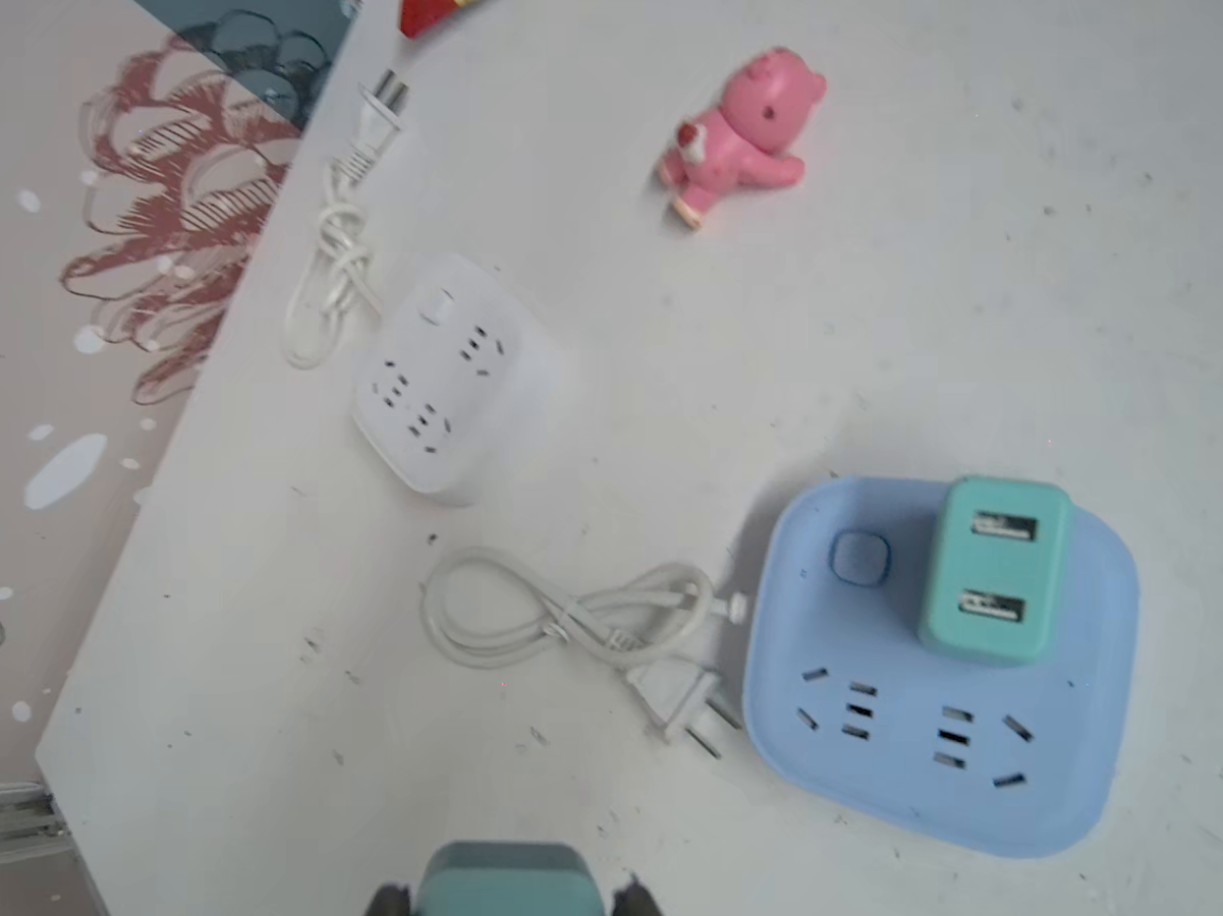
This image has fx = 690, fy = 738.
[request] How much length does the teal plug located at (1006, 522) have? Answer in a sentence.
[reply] The estimate for the length of the teal plug located at (1006, 522) is 4.1cm.
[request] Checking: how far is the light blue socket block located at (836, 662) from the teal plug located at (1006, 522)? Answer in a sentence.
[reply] The real-world distance between the light blue socket block located at (836, 662) and the teal plug located at (1006, 522) is approximately 7.0cm.
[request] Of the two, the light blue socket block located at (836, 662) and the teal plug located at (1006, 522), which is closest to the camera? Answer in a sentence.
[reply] Of the light blue socket block located at (836, 662) and the teal plug located at (1006, 522), the camera is closer to the teal plug.
